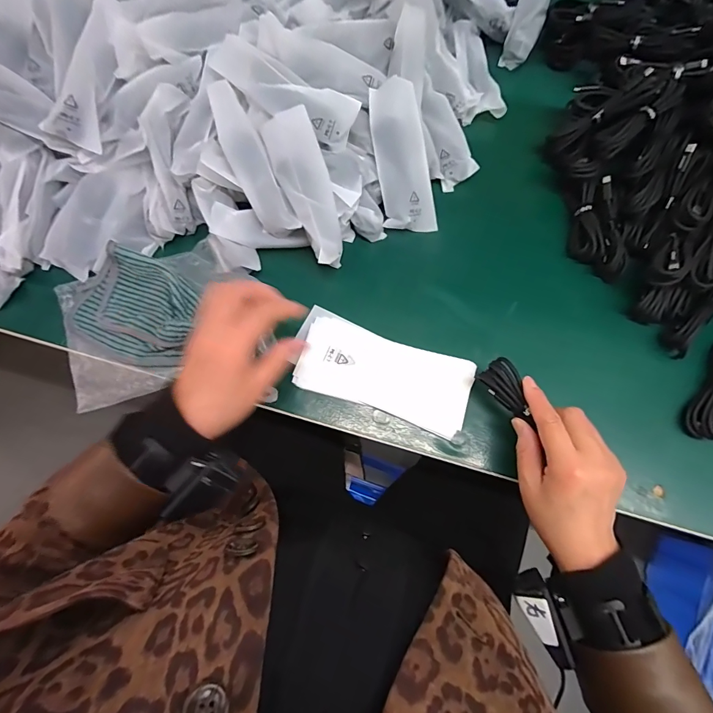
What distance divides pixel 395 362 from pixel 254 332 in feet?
0.53

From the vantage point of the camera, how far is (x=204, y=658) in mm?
172

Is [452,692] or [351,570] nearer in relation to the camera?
[452,692]

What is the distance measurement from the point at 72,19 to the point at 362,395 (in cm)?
48.0

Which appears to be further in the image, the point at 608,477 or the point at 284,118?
the point at 284,118

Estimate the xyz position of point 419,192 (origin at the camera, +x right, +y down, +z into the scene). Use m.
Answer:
(0.070, -0.180, 0.423)

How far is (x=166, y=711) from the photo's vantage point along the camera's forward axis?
6.06 inches

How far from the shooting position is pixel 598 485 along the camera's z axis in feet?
0.96

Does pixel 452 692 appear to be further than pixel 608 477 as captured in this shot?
No

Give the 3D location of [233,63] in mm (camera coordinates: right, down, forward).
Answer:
(-125, -297, 388)

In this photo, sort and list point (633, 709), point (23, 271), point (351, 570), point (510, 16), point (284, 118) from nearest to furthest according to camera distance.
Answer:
point (351, 570), point (633, 709), point (284, 118), point (23, 271), point (510, 16)

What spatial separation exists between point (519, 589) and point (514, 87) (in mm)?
575

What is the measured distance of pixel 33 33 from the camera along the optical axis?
39.4 centimetres

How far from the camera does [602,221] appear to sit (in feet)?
1.35

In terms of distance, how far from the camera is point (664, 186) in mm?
403

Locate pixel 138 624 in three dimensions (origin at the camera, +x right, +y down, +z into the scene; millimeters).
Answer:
(-101, 124, 177)

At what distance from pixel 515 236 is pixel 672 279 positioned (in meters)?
0.16

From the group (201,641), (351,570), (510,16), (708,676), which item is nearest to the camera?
(201,641)

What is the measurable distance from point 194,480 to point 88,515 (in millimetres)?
73

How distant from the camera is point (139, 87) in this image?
0.40 metres

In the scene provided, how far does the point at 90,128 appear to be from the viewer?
38.8cm

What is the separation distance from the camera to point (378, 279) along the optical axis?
1.525 ft

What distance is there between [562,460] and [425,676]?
0.18 metres
